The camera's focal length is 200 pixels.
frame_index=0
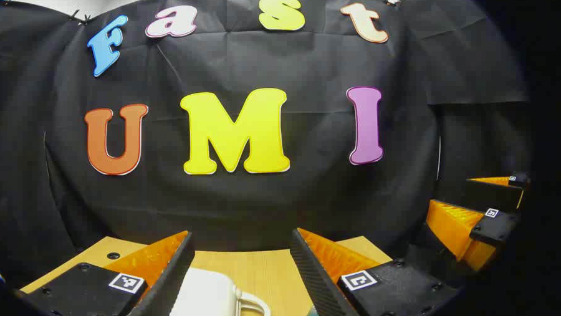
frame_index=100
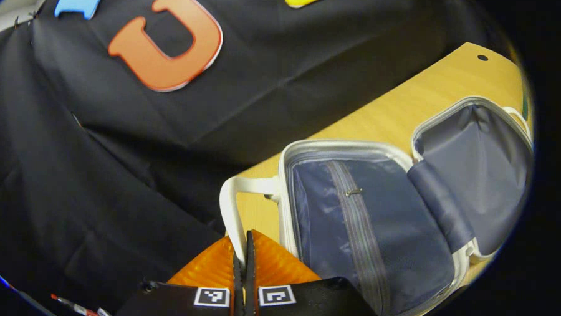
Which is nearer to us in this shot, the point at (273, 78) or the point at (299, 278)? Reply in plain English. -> Weighing the point at (273, 78) against the point at (299, 278) for camera distance, the nearer is the point at (299, 278).
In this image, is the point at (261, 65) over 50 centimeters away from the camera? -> No.
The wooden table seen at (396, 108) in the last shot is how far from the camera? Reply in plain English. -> Relative to the camera, the wooden table seen at (396, 108) in the last shot sits at a depth of 45 centimeters.
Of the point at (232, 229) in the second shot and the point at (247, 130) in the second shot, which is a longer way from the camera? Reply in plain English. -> Of the pair the point at (232, 229) in the second shot and the point at (247, 130) in the second shot, the one farther out is the point at (247, 130) in the second shot.
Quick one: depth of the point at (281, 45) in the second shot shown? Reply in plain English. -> The camera depth at the point at (281, 45) in the second shot shown is 37 centimeters.
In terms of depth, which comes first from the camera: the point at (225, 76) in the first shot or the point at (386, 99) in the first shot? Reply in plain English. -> Of the point at (225, 76) in the first shot and the point at (386, 99) in the first shot, the camera is closer to the point at (225, 76) in the first shot.
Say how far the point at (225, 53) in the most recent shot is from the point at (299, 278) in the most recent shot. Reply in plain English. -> distance from the point at (225, 53) in the most recent shot to the point at (299, 278) in the most recent shot is roughly 46 centimeters
